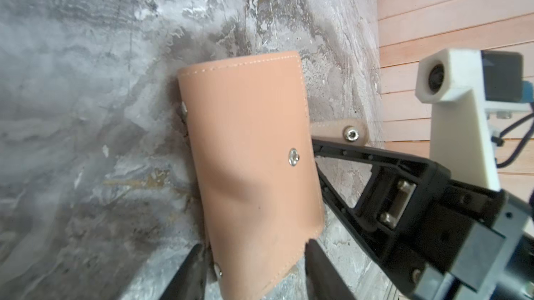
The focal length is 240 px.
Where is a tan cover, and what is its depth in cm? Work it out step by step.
Pixel: (243, 97)
Endpoints: (237, 58), (278, 281)
Span in pixels = √((278 - 237)² + (281 - 58)²) = 227 px
Actual span ≈ 10.3 cm
Distance from the camera = focal length × actual span / span in pixels = 240 × 10.3 / 227 = 10.9 cm
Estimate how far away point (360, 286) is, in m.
0.330
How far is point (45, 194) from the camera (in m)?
0.074
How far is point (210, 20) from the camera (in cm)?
13.5
